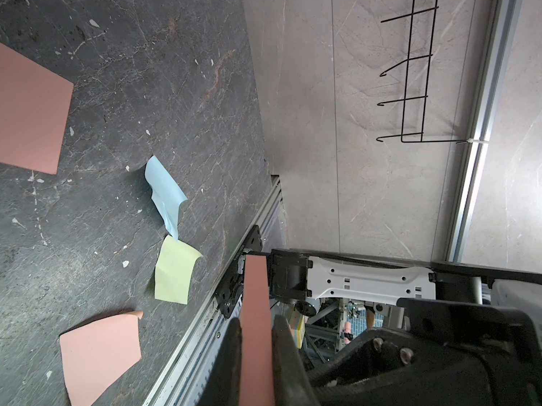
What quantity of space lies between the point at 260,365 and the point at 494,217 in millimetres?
787

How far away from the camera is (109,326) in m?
0.231

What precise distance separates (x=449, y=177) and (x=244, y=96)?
0.524m

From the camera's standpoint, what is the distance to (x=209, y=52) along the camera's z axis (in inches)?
15.42

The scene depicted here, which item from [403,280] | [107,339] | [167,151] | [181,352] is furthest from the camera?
[403,280]

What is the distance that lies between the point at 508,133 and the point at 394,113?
0.741 feet

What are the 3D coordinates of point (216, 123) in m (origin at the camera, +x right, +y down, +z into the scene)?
(-0.096, -0.131, 0.418)

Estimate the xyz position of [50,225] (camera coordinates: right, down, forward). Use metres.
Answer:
(-0.181, 0.017, 0.189)

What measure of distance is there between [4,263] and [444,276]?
49.3cm

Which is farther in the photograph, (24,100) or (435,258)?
(435,258)

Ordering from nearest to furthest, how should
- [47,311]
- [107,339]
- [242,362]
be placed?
[242,362]
[47,311]
[107,339]

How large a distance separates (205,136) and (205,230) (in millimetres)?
144

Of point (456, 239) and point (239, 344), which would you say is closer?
point (239, 344)

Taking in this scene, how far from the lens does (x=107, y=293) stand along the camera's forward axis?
0.780 feet

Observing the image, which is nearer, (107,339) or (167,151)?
(107,339)

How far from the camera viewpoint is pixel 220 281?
443 mm

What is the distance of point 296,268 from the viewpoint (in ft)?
1.419

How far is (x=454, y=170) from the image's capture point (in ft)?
1.985

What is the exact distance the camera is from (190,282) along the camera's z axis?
364mm

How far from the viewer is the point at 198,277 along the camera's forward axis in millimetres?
381

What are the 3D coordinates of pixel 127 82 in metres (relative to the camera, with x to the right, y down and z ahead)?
(-0.156, -0.123, 0.251)

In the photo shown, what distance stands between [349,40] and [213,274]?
54.3cm

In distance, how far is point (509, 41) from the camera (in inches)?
17.66
